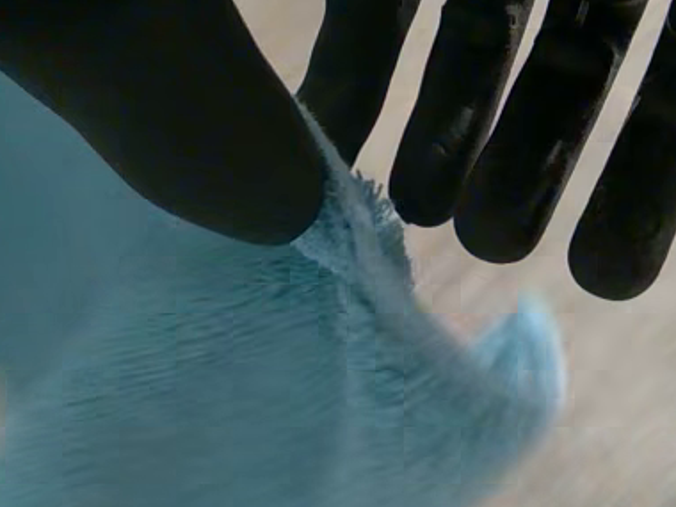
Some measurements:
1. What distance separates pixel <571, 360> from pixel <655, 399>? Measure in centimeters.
7.5
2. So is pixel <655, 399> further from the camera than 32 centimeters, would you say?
yes
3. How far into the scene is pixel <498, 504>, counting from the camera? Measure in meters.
0.547
